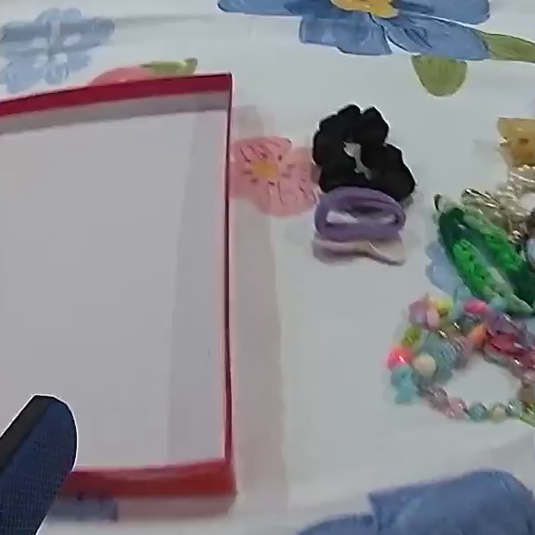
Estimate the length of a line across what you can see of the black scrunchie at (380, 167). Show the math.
Real size: about 5.5 cm
Edge pixels: (312, 143), (402, 156)
Size in the image = sqrt((402 - 312)^2 + (156 - 143)^2) = 91 px
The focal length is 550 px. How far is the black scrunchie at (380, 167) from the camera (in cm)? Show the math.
Distance = focal length * real size / size in the image = 550 * 5.5 / 91 = 33.2 cm
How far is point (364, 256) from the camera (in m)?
0.290
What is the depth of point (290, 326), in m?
0.253
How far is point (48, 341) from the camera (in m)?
0.238
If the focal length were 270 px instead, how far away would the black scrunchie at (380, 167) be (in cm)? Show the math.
Distance = focal length * real size / size in the image = 270 * 5.5 / 91 = 16.3 cm
